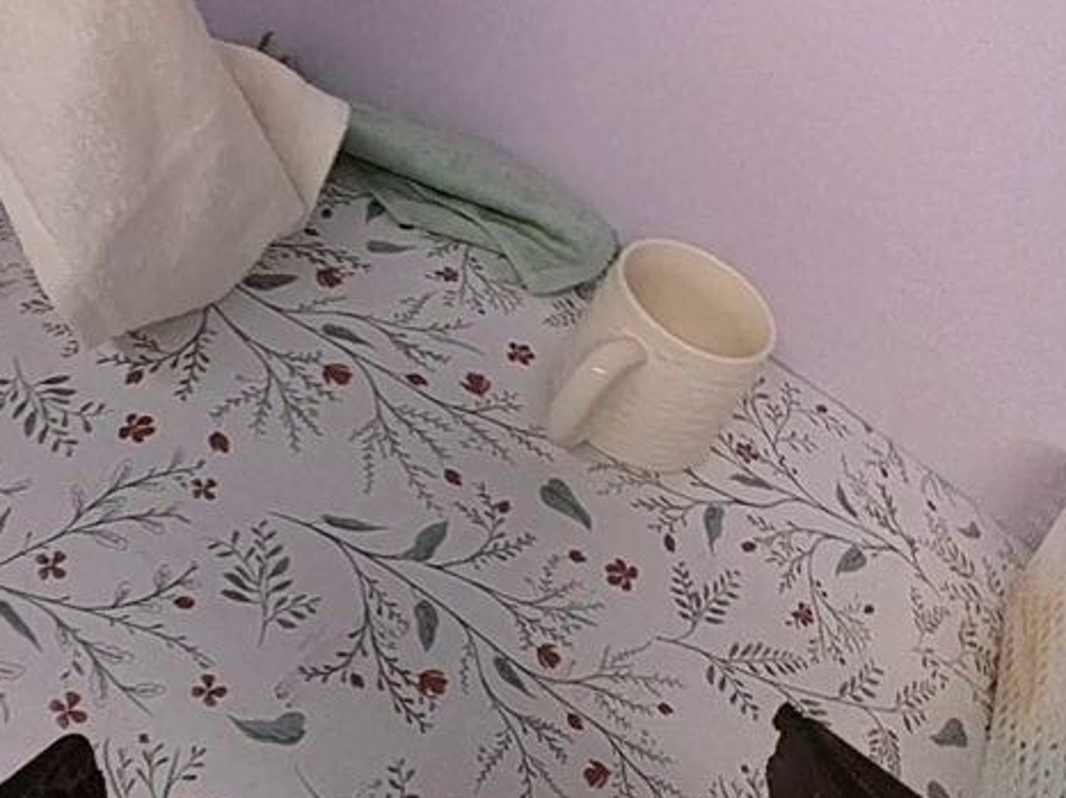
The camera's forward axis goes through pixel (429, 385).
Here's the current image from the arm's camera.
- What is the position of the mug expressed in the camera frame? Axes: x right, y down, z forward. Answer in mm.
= (110, -19, 343)
